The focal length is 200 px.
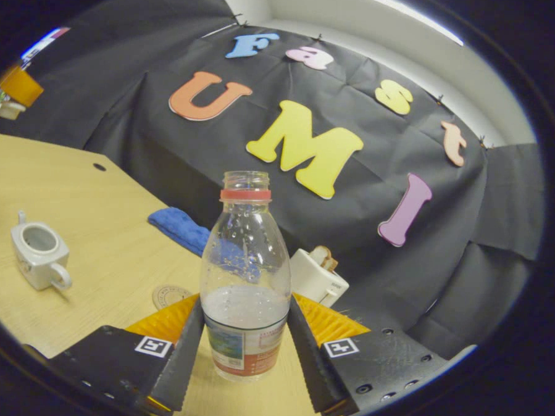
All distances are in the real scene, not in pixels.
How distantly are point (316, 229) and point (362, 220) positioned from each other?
0.557ft

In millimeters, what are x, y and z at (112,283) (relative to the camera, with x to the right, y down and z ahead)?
(-226, 124, 186)

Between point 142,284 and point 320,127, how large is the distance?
2.508ft

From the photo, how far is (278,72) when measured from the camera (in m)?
0.71

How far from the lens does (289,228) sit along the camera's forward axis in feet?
2.19

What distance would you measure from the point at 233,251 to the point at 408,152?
2.870ft

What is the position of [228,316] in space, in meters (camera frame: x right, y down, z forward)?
(-0.025, 0.069, 0.092)

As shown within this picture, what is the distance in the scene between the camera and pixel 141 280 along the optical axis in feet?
0.79

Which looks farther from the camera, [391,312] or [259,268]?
[391,312]

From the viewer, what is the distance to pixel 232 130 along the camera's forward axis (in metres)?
0.68

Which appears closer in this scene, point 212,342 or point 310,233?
point 212,342

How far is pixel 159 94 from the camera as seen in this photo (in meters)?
0.67

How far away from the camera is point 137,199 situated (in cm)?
53.1

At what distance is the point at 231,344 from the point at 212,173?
2.118 feet

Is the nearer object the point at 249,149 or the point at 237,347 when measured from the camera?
the point at 237,347

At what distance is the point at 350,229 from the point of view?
0.66 metres

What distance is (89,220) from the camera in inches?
10.20

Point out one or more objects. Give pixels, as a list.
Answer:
- clear water bottle (246, 271)
- white teapot (39, 255)
